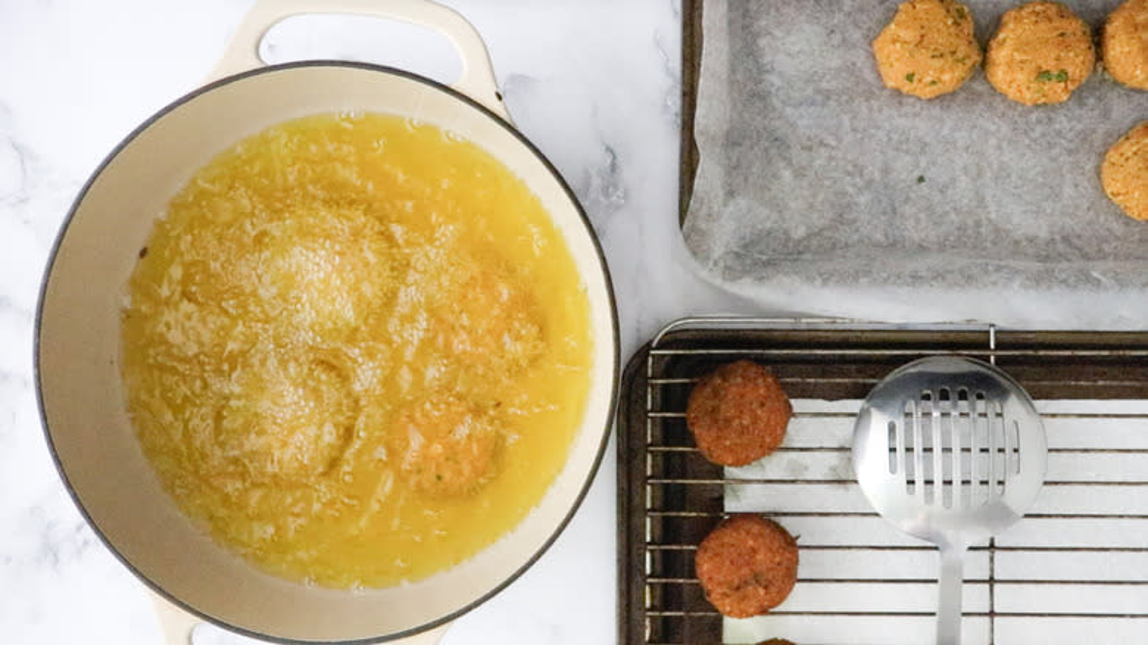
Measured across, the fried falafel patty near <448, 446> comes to 51 mm.
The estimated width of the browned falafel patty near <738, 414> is 52 mm.
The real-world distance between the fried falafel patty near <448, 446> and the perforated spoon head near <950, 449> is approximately 258 mm.
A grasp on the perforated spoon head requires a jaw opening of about 94 mm.
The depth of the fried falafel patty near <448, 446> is 790 mm.
